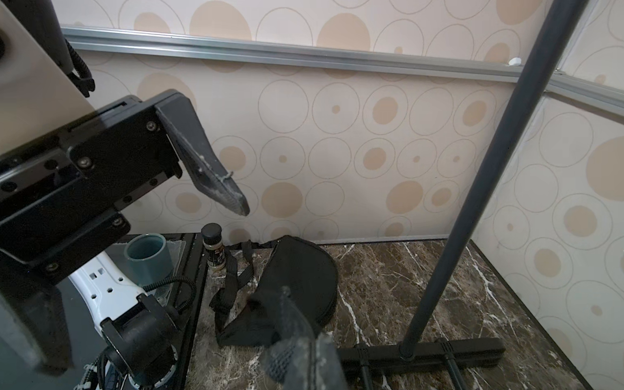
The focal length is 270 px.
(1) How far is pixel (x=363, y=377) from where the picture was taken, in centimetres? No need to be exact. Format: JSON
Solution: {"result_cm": 44}
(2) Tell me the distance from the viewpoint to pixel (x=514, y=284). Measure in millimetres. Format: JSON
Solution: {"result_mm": 673}
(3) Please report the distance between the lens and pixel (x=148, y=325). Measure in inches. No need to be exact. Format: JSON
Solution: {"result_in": 14}
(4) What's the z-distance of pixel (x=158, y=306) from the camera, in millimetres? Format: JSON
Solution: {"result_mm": 386}
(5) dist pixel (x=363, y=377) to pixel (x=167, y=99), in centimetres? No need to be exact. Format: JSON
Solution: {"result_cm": 46}
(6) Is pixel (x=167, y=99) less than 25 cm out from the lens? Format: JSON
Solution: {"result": true}
